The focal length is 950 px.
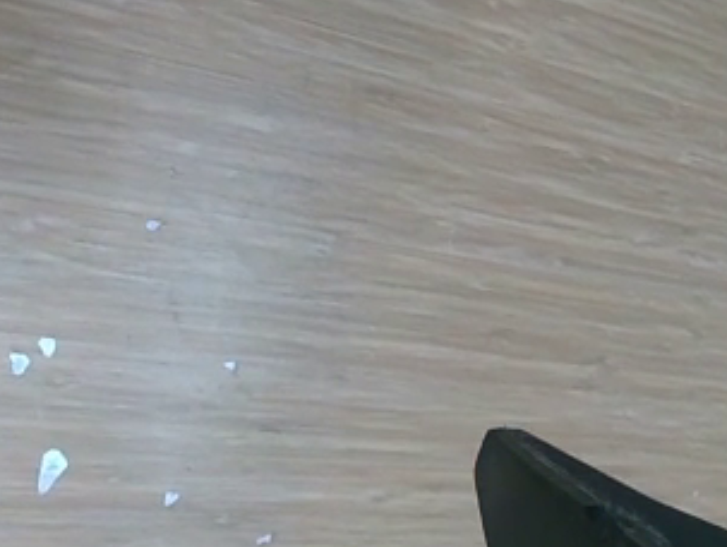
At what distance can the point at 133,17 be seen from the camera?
0.910ft

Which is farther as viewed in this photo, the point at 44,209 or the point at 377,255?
the point at 377,255

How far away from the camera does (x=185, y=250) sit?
30.7 cm

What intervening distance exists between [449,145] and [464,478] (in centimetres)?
14.2

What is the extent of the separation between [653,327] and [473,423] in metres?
0.095

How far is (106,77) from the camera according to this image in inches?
10.96

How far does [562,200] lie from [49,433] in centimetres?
21.3

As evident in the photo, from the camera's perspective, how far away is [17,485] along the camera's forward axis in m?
0.301

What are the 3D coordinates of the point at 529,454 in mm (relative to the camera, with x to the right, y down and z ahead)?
(22, 25, 131)

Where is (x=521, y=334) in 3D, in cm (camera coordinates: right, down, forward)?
(6.2, 2.5, 39.2)

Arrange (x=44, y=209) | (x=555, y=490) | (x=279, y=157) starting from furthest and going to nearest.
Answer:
(x=279, y=157) → (x=44, y=209) → (x=555, y=490)

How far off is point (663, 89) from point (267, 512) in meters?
0.225

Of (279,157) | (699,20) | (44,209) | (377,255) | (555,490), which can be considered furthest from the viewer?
(699,20)

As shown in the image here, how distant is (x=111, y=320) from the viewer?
0.301m

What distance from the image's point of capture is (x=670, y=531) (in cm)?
10.1

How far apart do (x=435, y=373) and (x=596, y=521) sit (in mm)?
268

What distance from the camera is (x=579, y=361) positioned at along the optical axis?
1.352ft

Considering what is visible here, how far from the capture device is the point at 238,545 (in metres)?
0.353

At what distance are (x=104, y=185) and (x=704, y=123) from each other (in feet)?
0.816

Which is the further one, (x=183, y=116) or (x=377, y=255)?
(x=377, y=255)

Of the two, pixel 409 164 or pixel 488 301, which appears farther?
pixel 488 301

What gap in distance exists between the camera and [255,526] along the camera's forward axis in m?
0.354

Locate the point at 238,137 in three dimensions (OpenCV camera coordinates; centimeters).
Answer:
(-4.1, -4.4, 30.5)
